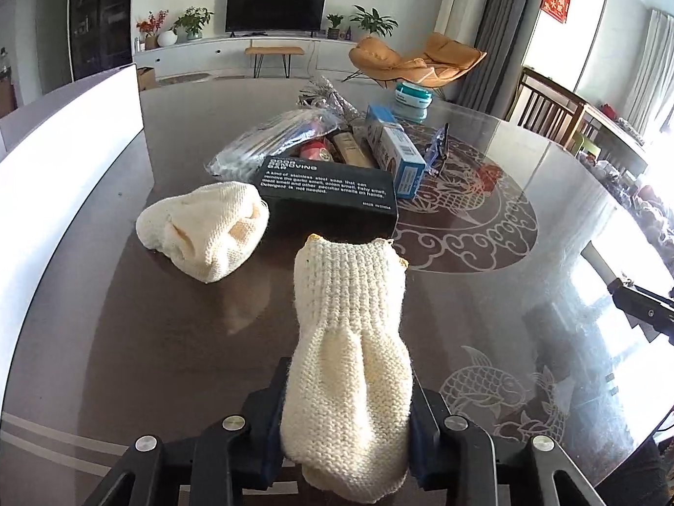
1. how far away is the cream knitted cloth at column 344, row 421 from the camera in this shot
3.1 in.
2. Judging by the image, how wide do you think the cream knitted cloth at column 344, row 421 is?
1.5 in.
